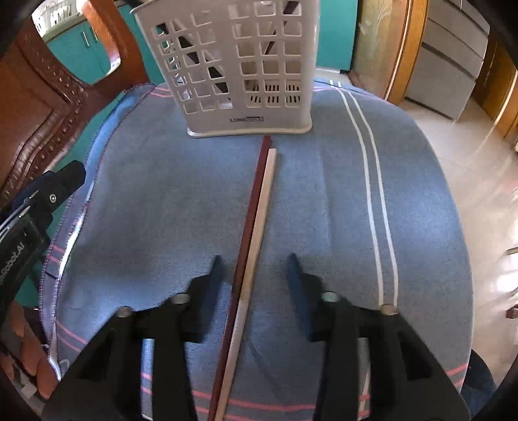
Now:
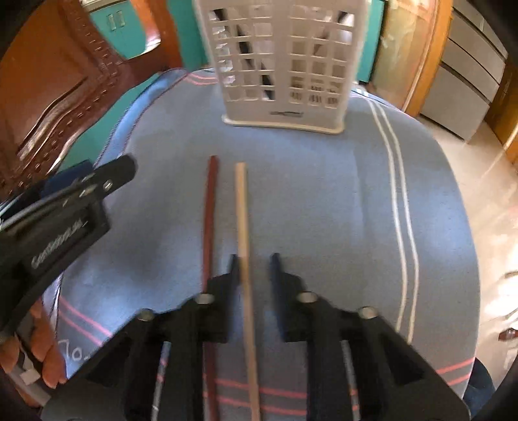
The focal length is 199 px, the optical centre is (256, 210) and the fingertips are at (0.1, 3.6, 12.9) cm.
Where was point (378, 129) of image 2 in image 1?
[350, 122]
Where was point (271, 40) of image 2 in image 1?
[217, 46]
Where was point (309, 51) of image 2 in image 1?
[258, 50]
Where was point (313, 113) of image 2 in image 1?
[274, 115]
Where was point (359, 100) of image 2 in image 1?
[331, 93]
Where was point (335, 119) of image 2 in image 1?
[300, 117]
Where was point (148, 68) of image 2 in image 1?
[112, 89]
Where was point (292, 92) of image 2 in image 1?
[248, 96]
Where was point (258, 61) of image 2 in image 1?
[208, 70]
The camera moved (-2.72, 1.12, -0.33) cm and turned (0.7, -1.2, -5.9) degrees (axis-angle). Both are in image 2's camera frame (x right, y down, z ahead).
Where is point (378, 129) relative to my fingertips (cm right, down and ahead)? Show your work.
In image 1: (350, 122)
Lens distortion: too large to triangulate
Depth ≈ 18.8 cm
Right of the camera ≈ 14.2 cm
Down from the camera ≈ -9.4 cm
Offset = (right, down, depth) − fingertips = (14.2, -9.4, 18.8) − (0.1, 3.6, 12.9) = (14.1, -13.0, 5.9) cm
Would the fingertips close on that exact spot? no
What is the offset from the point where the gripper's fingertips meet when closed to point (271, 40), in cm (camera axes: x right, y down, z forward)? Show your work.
In image 1: (217, 46)
Lens distortion: too large to triangulate
Depth ≈ 11.8 cm
Right of the camera ≈ 1.2 cm
Down from the camera ≈ -13.8 cm
Offset = (right, down, depth) − fingertips = (1.2, -13.8, 11.8) − (0.1, 3.6, 12.9) = (1.1, -17.4, -1.1) cm
Would the fingertips close on that exact spot? no
